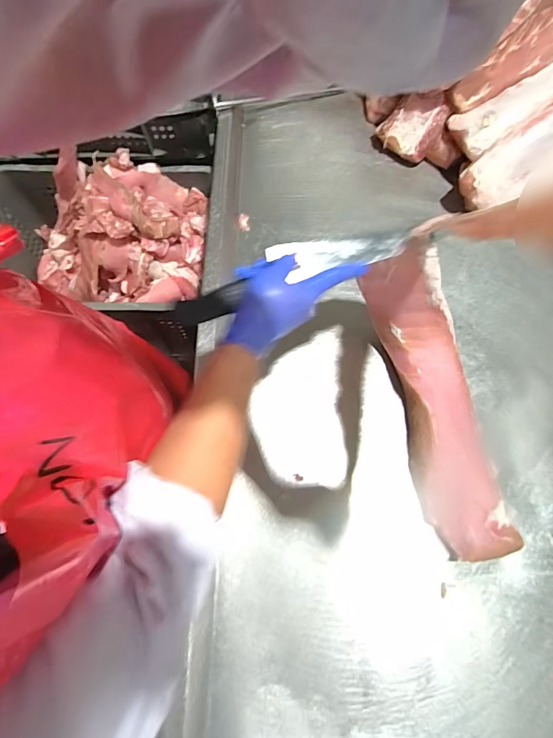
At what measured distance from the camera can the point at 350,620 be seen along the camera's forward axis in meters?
0.500

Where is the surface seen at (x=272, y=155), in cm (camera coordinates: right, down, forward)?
(-0.8, -42.2, 76.1)

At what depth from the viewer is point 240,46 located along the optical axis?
0.411ft

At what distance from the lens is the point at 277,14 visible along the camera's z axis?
0.098 meters

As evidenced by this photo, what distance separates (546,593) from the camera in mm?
513

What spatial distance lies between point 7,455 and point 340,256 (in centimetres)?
37.1

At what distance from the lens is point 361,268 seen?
445 millimetres

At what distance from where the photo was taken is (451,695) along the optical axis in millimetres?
475

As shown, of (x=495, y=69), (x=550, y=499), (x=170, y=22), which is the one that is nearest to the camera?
(x=170, y=22)

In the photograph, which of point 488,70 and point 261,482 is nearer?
point 261,482

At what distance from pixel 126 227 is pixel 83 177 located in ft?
0.613

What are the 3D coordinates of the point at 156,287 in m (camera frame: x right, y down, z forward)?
(-0.269, -0.184, 0.861)

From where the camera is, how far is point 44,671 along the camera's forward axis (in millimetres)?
209

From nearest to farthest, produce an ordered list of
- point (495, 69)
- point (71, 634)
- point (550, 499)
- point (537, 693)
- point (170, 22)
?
point (170, 22) → point (71, 634) → point (537, 693) → point (550, 499) → point (495, 69)

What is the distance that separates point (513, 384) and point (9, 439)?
65.6 centimetres

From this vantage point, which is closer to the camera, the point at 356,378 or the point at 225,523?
the point at 225,523

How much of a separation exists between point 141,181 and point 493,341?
76.9cm

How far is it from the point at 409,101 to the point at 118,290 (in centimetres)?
73.1

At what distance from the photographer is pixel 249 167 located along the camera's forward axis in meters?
0.741

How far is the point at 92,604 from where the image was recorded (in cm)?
24.5

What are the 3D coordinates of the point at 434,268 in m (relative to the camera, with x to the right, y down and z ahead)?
(0.207, -0.132, 0.502)

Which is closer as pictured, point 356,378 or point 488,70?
point 356,378

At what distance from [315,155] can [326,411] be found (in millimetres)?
522
